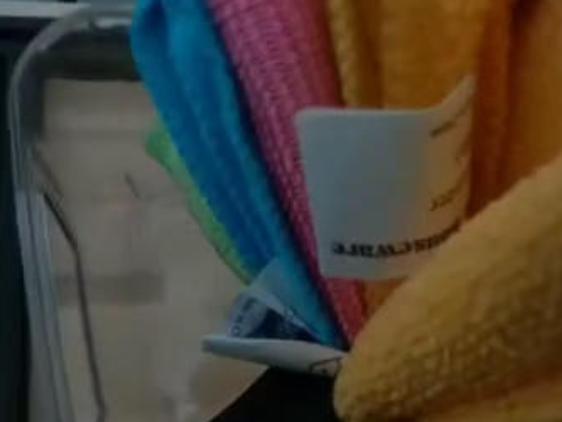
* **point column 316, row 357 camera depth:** 3.1 inches
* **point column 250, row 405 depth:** 2.6 inches
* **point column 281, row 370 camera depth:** 3.0 inches
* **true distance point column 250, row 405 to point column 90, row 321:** 7.3 inches
